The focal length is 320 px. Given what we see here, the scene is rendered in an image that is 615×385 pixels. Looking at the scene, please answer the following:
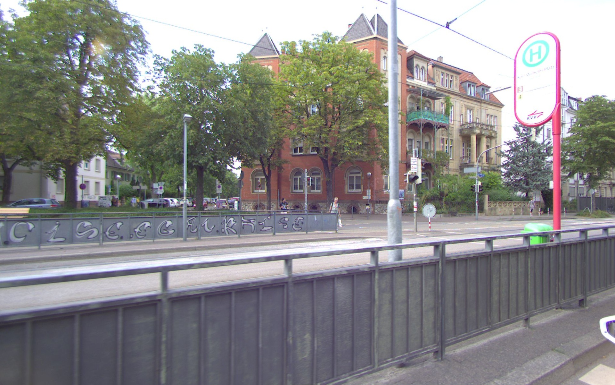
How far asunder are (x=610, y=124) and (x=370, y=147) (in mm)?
26069

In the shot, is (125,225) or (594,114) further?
(594,114)

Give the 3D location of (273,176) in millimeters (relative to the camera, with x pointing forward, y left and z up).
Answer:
(35271, 4120, 1975)

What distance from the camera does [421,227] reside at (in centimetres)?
1529

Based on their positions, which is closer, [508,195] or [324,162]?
[324,162]

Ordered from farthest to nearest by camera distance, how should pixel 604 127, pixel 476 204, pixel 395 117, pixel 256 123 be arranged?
pixel 604 127, pixel 476 204, pixel 256 123, pixel 395 117

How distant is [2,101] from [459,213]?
3169 cm

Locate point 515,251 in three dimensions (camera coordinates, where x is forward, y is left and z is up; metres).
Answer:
(3.30, -2.15, -0.57)

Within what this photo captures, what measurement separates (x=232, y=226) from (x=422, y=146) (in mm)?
25396

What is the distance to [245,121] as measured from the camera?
19.3m

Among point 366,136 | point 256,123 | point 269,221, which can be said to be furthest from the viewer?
point 366,136

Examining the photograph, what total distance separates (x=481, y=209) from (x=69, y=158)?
32.8 meters

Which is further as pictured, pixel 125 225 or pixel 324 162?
pixel 324 162

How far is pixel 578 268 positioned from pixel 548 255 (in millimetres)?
839

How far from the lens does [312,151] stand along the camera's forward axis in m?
34.1

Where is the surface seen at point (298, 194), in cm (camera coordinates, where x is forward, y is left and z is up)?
(3465, 129, 3)

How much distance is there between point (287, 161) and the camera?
115 feet

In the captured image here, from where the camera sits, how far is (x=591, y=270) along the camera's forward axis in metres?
4.34

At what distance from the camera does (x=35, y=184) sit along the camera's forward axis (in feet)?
107

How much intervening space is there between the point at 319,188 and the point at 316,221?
20630mm

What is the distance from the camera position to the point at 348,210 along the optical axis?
31.7 metres

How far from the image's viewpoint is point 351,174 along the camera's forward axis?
32.6 m

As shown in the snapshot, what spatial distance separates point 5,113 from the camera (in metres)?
15.5
